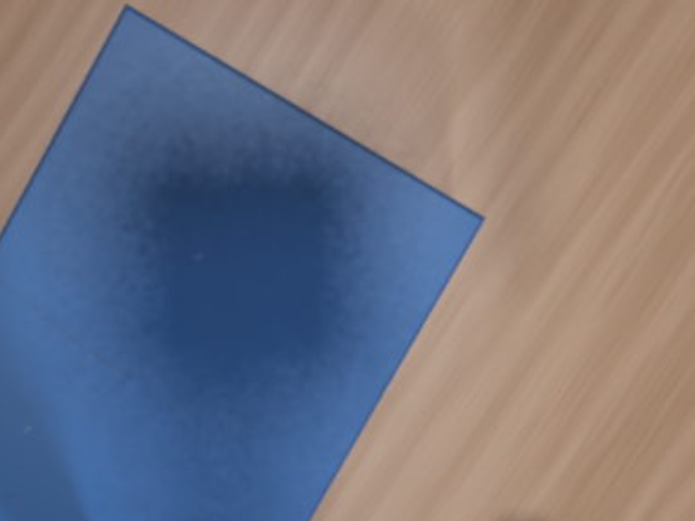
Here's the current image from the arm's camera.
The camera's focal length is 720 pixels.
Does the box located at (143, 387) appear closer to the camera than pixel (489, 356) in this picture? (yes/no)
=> Yes
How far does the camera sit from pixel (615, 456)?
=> 14.0 cm from the camera.
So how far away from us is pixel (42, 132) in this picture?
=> 12.4 cm, roughly.
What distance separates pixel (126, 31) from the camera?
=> Looks like 10.5 cm.
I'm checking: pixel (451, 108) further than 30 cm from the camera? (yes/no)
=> No
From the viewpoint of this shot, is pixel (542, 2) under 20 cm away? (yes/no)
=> Yes
